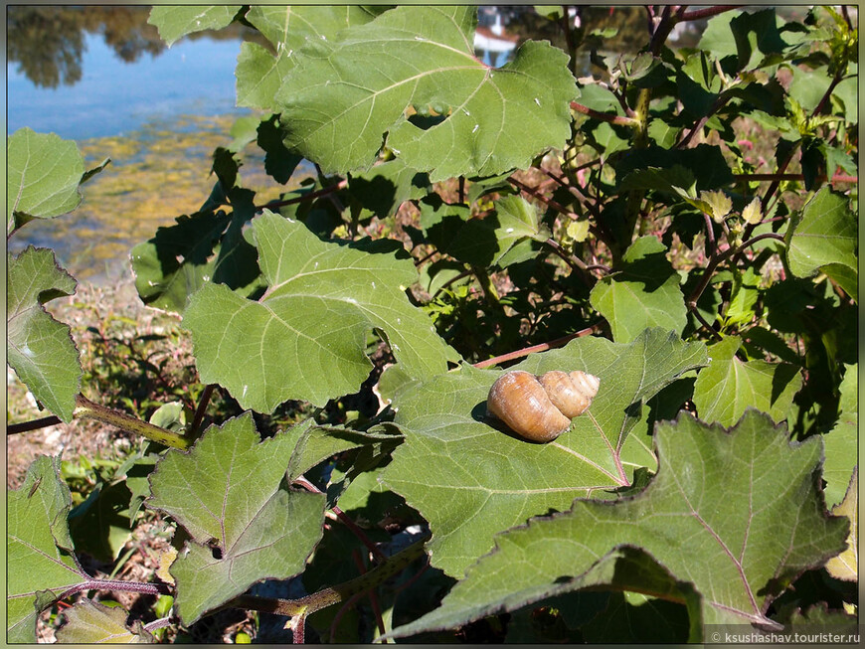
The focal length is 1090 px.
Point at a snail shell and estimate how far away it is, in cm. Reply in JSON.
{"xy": [541, 402], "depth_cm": 29.8}
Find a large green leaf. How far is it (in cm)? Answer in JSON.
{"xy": [680, 526], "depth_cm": 25.5}
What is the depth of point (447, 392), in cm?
33.7
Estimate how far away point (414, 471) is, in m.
0.294
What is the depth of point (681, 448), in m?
0.260
